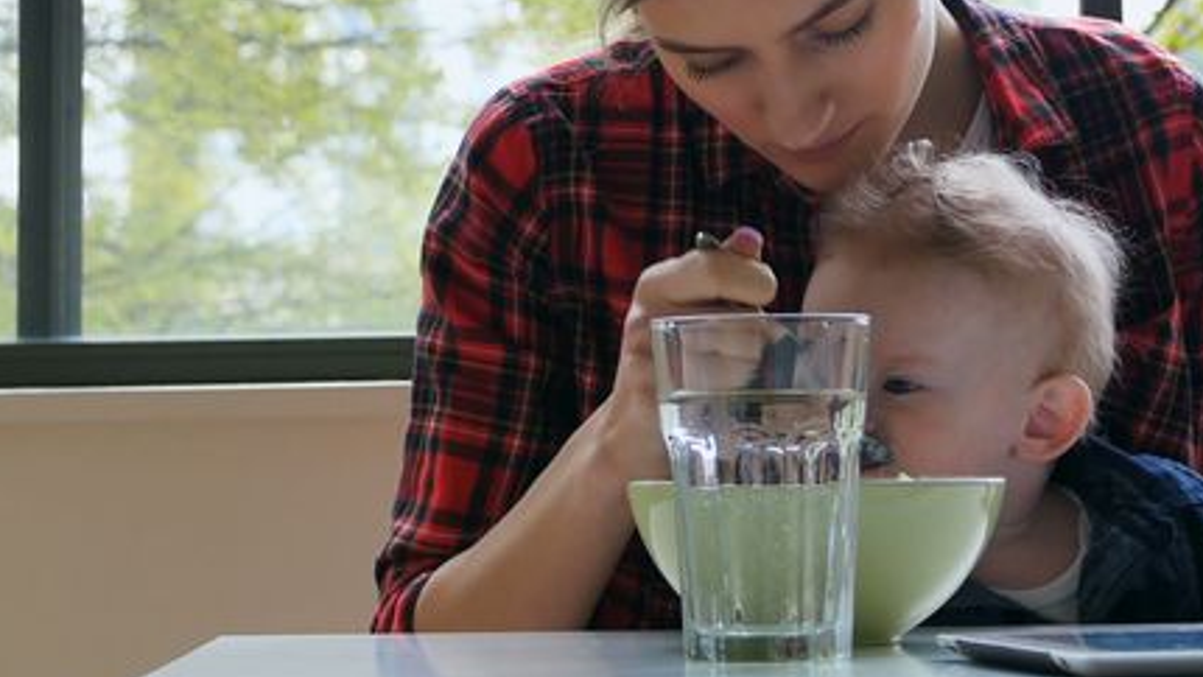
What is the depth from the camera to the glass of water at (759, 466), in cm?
108.0
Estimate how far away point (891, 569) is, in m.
1.175
